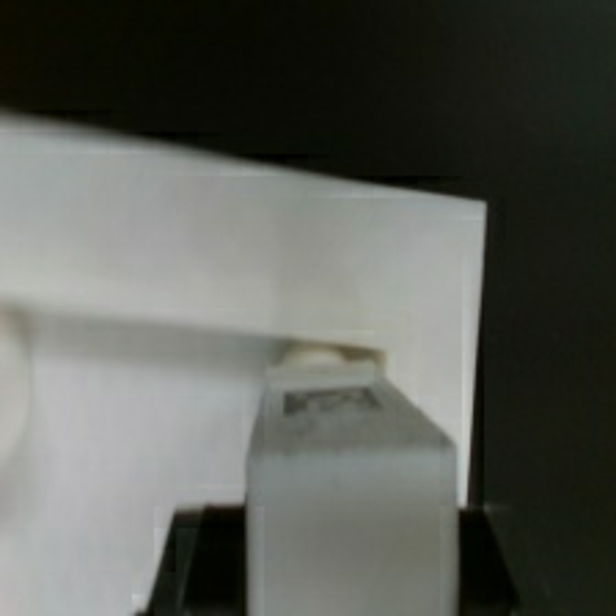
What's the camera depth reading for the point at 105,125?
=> Maybe 14.4 centimetres.
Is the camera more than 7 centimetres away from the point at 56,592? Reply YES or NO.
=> YES
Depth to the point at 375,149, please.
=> Roughly 14.9 centimetres from the viewpoint.
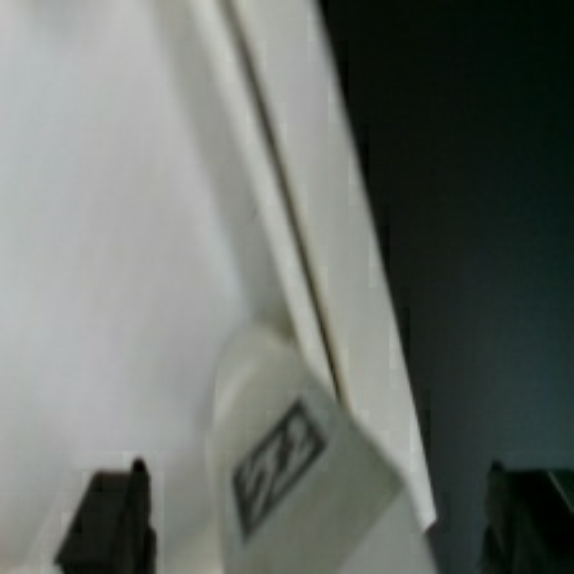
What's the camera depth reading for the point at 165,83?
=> Maybe 13.4 centimetres.
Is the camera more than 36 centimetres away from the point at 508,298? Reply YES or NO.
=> NO
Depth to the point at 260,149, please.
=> Roughly 11.8 centimetres from the viewpoint.
